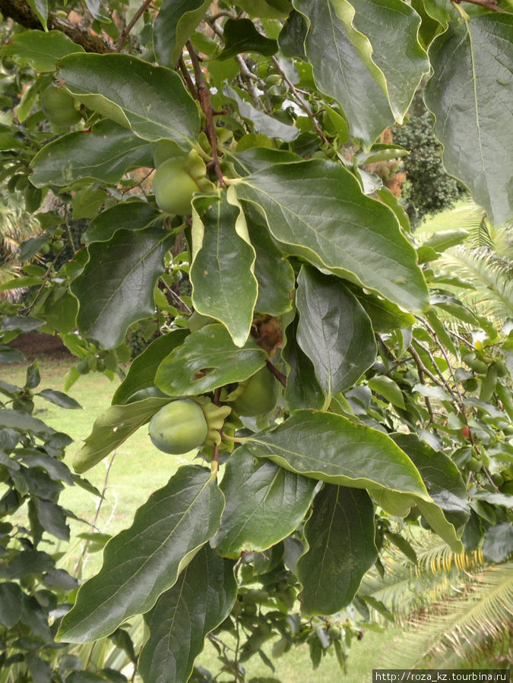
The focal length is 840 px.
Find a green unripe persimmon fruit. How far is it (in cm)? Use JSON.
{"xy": [178, 427], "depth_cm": 60.5}
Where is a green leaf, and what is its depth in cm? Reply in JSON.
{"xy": [337, 228], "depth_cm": 57.7}
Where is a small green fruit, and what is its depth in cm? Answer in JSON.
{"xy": [179, 182], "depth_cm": 62.4}
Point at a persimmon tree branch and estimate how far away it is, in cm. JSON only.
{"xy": [207, 108], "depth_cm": 66.4}
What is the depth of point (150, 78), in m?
0.615
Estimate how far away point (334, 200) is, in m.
0.583
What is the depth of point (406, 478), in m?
0.553
